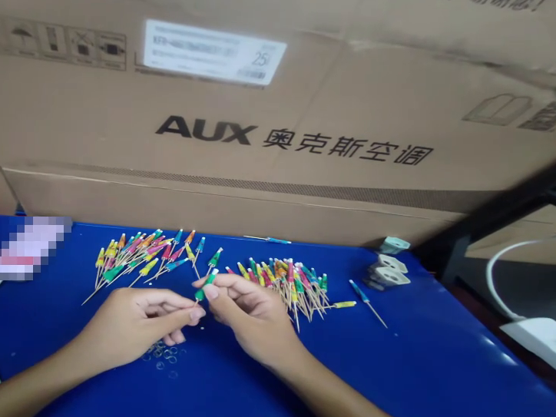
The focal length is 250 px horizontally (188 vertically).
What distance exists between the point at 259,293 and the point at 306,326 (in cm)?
16.1

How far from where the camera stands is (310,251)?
1.844 feet

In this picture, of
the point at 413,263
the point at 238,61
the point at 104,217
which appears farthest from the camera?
the point at 413,263

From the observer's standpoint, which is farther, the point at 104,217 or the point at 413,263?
the point at 413,263

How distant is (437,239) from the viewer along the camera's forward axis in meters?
0.667

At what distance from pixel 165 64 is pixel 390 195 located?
17.35 inches

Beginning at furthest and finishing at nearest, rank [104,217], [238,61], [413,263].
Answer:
[413,263] → [104,217] → [238,61]

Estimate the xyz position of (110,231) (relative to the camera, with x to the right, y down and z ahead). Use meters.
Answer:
(-0.306, 0.060, 0.394)

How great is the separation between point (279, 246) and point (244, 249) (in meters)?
0.080

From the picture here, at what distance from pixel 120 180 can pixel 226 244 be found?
255 mm

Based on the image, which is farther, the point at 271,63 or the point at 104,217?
the point at 104,217

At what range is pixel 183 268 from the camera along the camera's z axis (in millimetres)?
388

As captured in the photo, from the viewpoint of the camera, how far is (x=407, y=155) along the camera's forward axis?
0.453 metres

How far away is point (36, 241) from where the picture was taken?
30.2cm

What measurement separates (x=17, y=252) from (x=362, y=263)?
637 millimetres

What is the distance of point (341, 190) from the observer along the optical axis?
0.477 metres

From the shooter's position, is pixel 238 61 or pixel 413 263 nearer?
pixel 238 61

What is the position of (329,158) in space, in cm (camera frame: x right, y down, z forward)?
(6.7, -9.7, 41.4)

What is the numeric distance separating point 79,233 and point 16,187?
150 mm

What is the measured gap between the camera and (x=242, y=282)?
27.9 centimetres

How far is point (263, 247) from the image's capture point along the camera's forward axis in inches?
20.21

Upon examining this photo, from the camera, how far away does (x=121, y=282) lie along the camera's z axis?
321mm

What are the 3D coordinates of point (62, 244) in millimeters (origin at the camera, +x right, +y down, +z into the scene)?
(-371, 89, 339)
